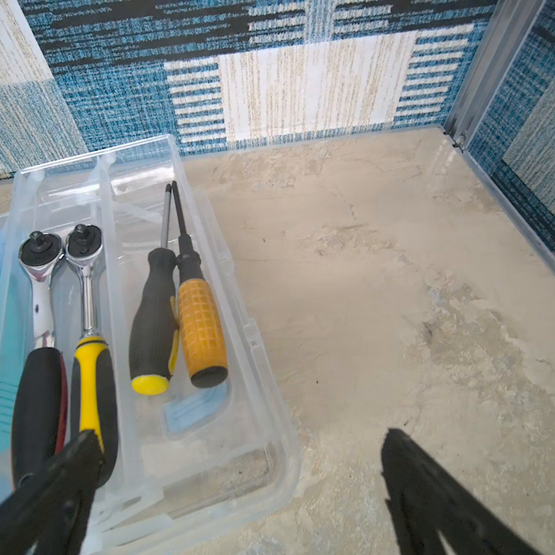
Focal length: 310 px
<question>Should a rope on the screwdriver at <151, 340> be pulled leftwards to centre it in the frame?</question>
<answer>no</answer>
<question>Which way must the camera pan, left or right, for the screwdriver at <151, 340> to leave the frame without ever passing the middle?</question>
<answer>right</answer>
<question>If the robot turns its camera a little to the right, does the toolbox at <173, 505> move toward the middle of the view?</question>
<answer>no</answer>
